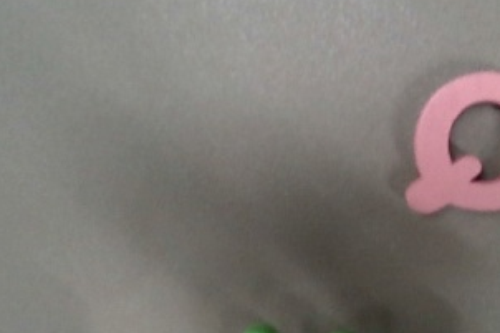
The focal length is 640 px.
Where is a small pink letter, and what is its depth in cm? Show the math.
Location: (446, 183)
Endpoints: (481, 73), (481, 211)
Size in the image = 211 − 73 = 138 px
Real size ≈ 3.2 cm
Distance from the camera = focal length × real size / size in the image = 640 × 3.2 / 138 = 14.8 cm
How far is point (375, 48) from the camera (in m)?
0.153
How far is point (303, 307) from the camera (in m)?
0.160
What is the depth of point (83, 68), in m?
0.156
